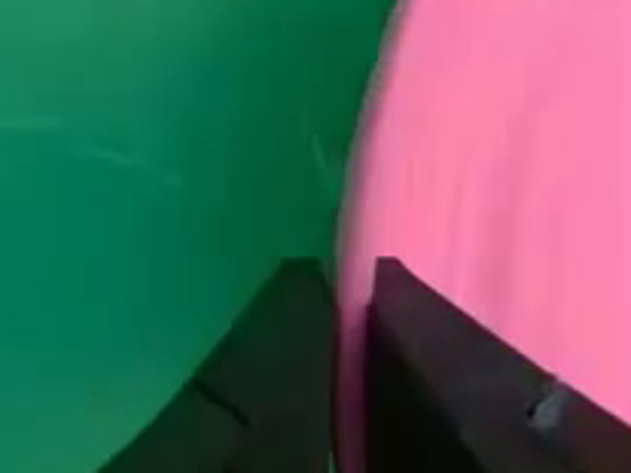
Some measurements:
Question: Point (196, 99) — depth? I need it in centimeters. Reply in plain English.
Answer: As far as I can tell, point (196, 99) is 17.9 centimetres from the camera.

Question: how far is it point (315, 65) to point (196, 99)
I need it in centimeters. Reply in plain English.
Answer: A straight line from point (315, 65) to point (196, 99) would be 2.3 centimetres long.

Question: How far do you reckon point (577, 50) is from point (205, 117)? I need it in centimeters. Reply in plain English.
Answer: Point (577, 50) and point (205, 117) are 7.3 centimetres apart.

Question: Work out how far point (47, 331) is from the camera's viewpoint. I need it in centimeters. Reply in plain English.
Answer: In this image, the depth of point (47, 331) is roughly 17.6 centimetres.

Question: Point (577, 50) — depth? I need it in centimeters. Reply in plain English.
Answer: Point (577, 50) has a depth from the camera of 13.2 centimetres.

